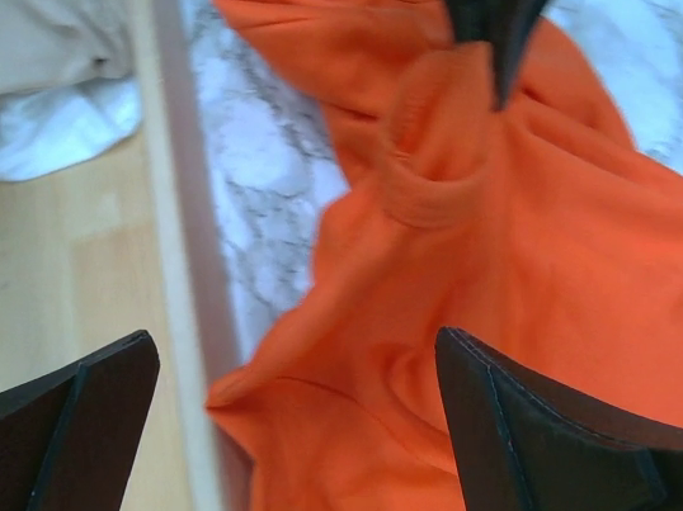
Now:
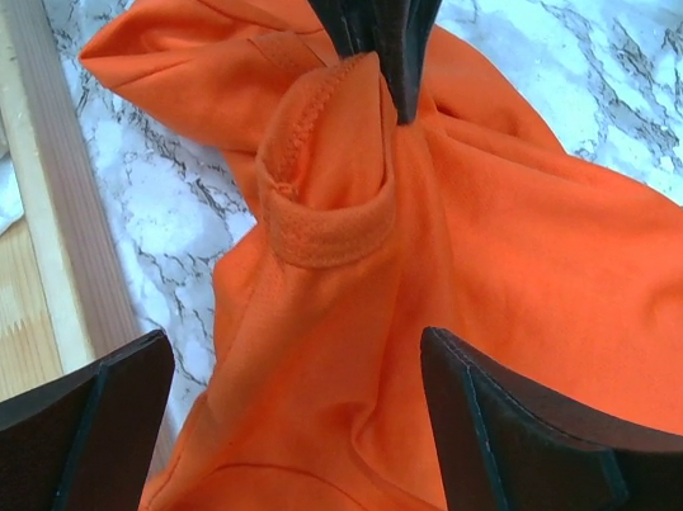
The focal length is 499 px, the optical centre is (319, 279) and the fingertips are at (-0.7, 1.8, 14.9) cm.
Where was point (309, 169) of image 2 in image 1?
[418, 141]
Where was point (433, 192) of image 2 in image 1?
[507, 168]
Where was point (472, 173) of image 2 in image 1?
[545, 158]
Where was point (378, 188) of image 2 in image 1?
[473, 167]
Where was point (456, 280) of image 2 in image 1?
[510, 257]
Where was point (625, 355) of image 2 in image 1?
[652, 341]
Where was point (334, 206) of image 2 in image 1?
[435, 177]
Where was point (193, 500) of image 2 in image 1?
[255, 399]
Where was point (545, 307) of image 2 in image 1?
[585, 292]
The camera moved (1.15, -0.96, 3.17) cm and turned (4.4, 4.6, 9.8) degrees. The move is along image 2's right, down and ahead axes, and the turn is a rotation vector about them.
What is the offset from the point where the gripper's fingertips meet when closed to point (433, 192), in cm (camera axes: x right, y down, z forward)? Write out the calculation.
Match in image 1: (507, 168)
Lens distortion: small
With the camera's turn undone = (507, 168) rotated by (-4.4, -4.6, -9.8) degrees = (443, 184)
Shift in x = 443 - 433 = 10 px
Pixels from centre = 443 - 319 = 124 px
Depth = (focal length * move right - pixels from centre * move ahead) / shift = (499 * 1.15 - 124 * 3.17) / 10 = (573.85 - 393.08) / 10 = 180.77 / 10 = 18.1 cm
Right of the camera = (x - centre x) * depth / focal length = (433 - 319) * 18.1 / 499 = 4.1 cm
Down from the camera = (y - centre y) * depth / focal length = (192 - 279) * 18.1 / 499 = -3.2 cm
Offset = (right, down, depth) - fingertips = (4.1, -3.2, 18.1) - (-0.7, 1.8, 14.9) = (4.8, -5.0, 3.2) cm
If I closed now, would that point be between the fingertips? no
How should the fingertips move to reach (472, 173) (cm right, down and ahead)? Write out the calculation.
Match in image 1: (545, 158)
Lens distortion: small
With the camera's turn undone = (545, 158) rotated by (-4.4, -4.6, -9.8) degrees = (476, 169)
Shift in x = 476 - 472 = 4 px, too small to triangulate
Depth: about 20.2 cm
Right of the camera = (x - centre x) * depth / focal length = (472 - 319) * 20.2 / 499 = 6.2 cm
Down from the camera = (y - centre y) * depth / focal length = (173 - 279) * 20.2 / 499 = -4.3 cm
Offset = (right, down, depth) - fingertips = (6.2, -4.3, 20.2) - (-0.7, 1.8, 14.9) = (6.9, -6.1, 5.3) cm
If I closed now, would that point be between the fingertips? no
